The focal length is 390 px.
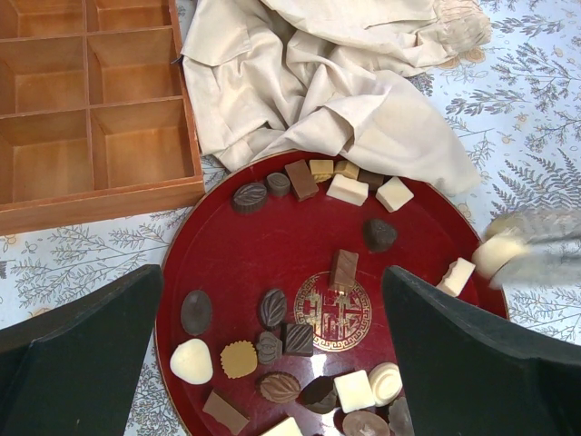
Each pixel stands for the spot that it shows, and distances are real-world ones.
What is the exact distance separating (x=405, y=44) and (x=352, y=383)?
0.36 metres

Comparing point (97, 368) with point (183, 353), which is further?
point (183, 353)

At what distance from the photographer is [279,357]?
0.31 meters

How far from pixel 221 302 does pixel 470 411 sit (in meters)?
0.27

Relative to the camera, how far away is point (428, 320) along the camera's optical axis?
4.20 inches

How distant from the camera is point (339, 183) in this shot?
14.59 inches

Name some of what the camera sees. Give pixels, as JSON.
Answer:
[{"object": "cream-white chocolate", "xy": [497, 252]}]

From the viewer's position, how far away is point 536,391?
6.3 centimetres

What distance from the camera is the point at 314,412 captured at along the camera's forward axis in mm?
306

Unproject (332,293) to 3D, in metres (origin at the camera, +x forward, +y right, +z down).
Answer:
(0.348, 0.037, 0.067)

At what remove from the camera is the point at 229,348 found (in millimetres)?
304

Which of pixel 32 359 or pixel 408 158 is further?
pixel 408 158

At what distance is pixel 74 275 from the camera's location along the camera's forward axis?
0.33 m

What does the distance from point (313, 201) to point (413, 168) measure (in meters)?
0.10

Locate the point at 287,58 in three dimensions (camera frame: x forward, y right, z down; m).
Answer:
(0.399, -0.003, -0.163)

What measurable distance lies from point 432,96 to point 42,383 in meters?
0.47

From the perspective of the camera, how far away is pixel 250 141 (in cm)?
37.3

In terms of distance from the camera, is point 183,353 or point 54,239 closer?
point 183,353
